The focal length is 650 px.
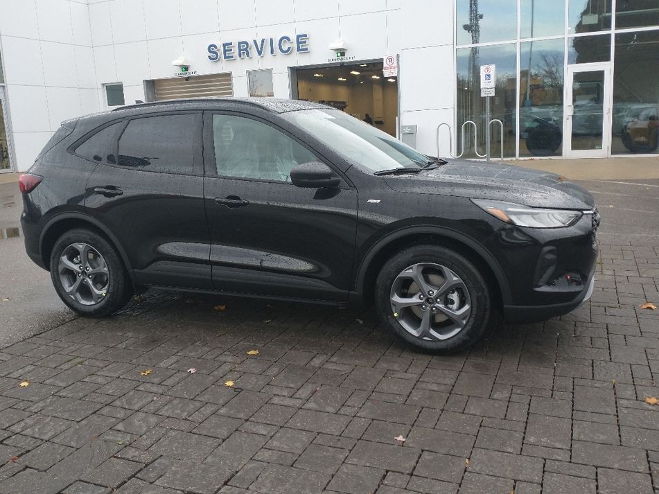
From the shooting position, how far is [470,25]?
61.5 feet

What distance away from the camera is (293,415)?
367 centimetres

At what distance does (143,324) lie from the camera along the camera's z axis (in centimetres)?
537

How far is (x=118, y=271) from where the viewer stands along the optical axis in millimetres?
5344

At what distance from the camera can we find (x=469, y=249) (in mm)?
4291

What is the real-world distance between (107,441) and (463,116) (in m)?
17.5

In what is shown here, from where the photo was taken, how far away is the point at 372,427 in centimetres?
348

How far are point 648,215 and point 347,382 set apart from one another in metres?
7.28

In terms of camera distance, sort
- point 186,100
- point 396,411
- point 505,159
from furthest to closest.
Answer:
point 505,159, point 186,100, point 396,411

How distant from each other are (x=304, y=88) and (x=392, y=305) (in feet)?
72.0

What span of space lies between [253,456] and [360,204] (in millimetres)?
1883

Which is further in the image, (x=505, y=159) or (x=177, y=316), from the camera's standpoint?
(x=505, y=159)

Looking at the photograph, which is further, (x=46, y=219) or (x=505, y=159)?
(x=505, y=159)

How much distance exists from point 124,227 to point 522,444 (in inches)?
136

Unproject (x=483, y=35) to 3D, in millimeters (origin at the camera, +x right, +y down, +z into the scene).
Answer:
(4480, -6156, 18689)

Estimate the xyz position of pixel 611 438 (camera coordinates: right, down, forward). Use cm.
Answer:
(141, 96, 326)

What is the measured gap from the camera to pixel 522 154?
18810 mm

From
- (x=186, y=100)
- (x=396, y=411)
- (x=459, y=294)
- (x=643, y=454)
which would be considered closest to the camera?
(x=643, y=454)

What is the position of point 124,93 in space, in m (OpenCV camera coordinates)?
(-8.47, -6.35, 26.54)

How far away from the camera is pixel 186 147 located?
506 centimetres

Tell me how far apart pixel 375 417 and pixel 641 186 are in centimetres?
1108

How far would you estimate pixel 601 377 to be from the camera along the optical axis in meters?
3.97

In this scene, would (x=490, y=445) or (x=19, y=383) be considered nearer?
(x=490, y=445)
